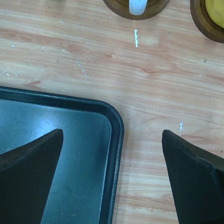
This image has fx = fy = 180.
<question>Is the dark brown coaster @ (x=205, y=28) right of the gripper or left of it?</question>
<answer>Right.</answer>
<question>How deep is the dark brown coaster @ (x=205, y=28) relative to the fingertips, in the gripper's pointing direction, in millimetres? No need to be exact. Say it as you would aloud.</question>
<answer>One hundred seventy-eight millimetres.</answer>
